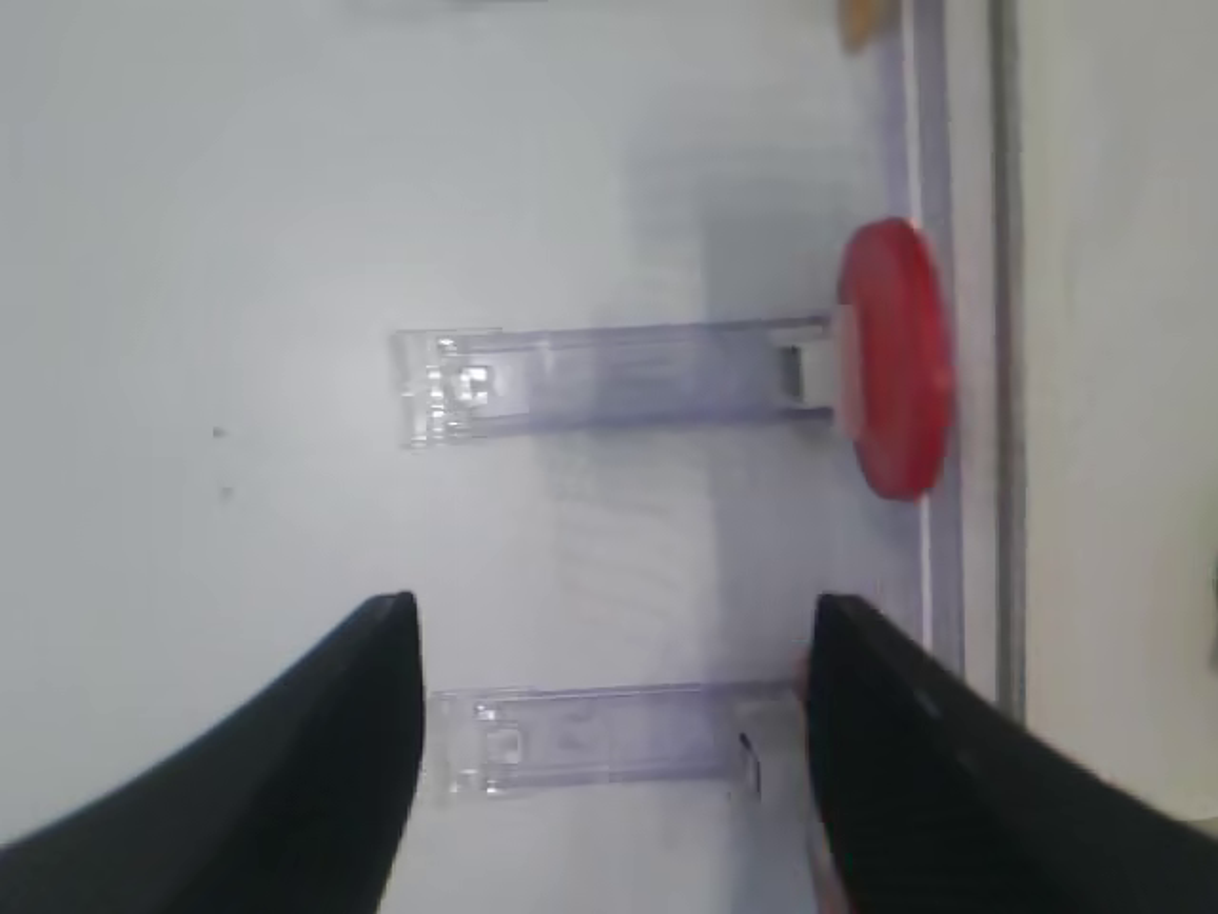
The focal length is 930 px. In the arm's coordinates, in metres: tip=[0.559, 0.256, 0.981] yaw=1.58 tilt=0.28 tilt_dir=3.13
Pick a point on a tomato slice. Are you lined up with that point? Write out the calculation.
Tomato slice: pixel (895, 381)
Where the gripper would land: (604, 440)
Gap right in the image ≈ 0.078 m
Gap up in the image ≈ 0.023 m
Image right, in the arm's axes = (cos(yaw), sin(yaw)) = (cos(1.58), sin(1.58)) = (-0.009, 1.000)
Image up, in the arm's axes = (-sin(yaw), cos(yaw)) = (-1.000, -0.009)
Move = gap right × image right + gap up × image up = 0.078 × (-0.009, 1.000) + 0.023 × (-1.000, -0.009) = (-0.024, 0.078) m
Target = tip + move = (0.559, 0.256) + (-0.024, 0.078) = (0.535, 0.334) m
Distance to move = √((-0.024)² + 0.078²) = 0.082 m
Lined up (within 0.02 m)? 0.082 ≥ 0.02, so no
